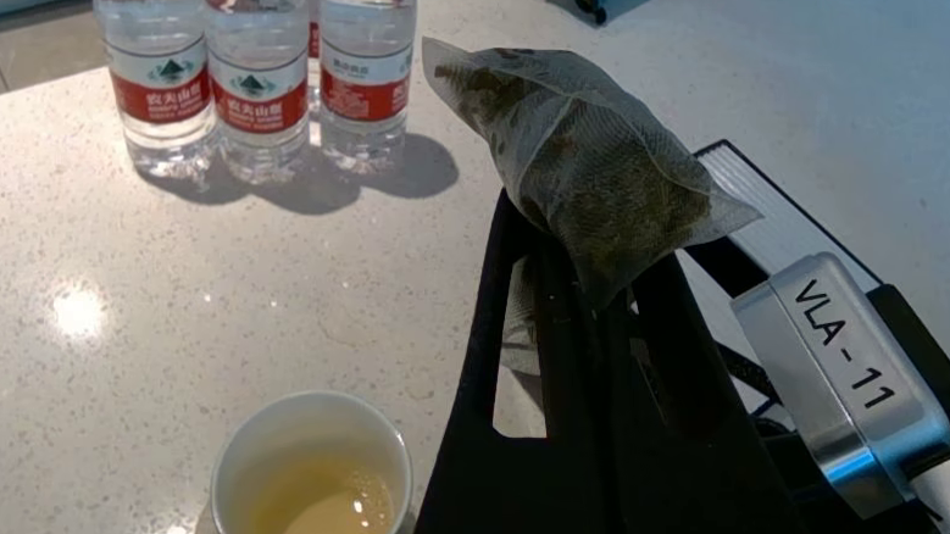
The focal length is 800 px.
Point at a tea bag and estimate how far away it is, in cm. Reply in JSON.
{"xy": [607, 184], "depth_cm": 11.6}
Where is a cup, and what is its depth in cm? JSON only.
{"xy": [310, 483], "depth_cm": 42.3}
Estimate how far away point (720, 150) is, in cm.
46.0
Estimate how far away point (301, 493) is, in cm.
42.2
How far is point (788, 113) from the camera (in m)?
0.714
